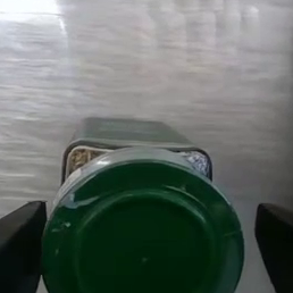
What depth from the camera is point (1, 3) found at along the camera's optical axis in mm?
169

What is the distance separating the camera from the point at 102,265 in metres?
0.077

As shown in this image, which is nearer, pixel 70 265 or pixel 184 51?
pixel 70 265

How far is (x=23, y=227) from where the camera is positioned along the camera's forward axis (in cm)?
8.3

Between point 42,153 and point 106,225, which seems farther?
point 42,153

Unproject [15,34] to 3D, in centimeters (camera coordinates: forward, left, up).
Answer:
(17.2, 6.3, 5.4)

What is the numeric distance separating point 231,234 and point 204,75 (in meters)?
0.120

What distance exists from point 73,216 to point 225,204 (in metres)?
0.032

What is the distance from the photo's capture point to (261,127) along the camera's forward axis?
194 mm

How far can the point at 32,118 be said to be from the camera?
0.180 metres

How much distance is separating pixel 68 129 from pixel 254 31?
0.104 metres

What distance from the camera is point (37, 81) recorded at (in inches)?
6.97

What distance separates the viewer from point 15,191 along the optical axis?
185 millimetres

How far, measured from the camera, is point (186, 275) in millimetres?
79

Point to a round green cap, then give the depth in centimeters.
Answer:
(143, 246), 7.7 centimeters

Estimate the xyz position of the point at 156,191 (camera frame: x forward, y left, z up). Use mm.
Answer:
(76, -2, -9)
